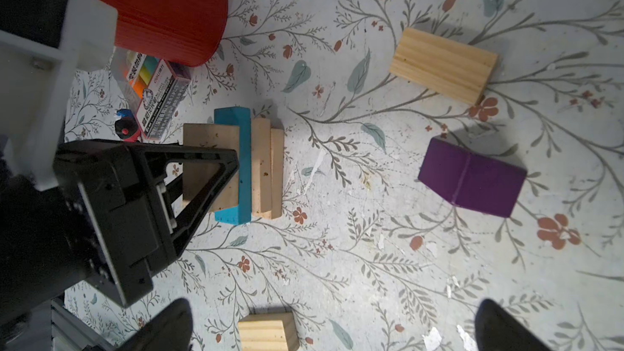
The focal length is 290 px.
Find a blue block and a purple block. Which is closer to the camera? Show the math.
Blue block: at (234, 116), depth ≈ 23.0 cm
Purple block: at (480, 183), depth ≈ 15.9 cm
Compare the depths: 15.9 < 23.0
Answer: purple block
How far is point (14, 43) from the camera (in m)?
0.118
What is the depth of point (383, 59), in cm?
21.1
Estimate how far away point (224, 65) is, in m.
0.301
